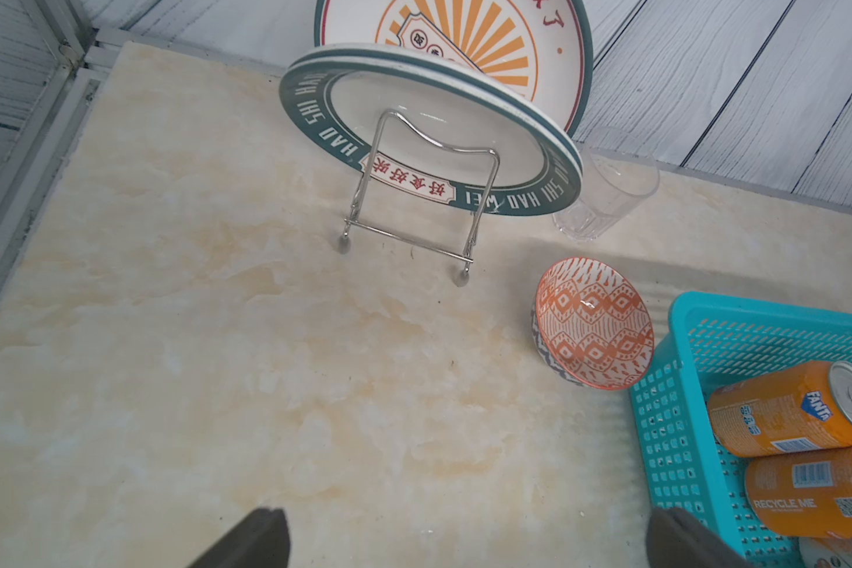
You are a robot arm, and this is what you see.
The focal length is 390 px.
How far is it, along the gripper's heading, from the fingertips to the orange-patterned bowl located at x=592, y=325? 26.5cm
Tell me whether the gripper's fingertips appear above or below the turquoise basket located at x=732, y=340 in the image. below
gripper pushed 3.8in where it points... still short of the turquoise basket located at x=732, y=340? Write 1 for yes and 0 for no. 1
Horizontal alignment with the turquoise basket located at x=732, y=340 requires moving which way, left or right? right
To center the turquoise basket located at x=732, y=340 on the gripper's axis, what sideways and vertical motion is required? right 25.2cm and down 10.8cm
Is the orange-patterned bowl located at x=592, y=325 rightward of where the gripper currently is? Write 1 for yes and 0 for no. 1
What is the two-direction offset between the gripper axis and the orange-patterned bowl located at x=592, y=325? right 13.4cm and down 11.0cm
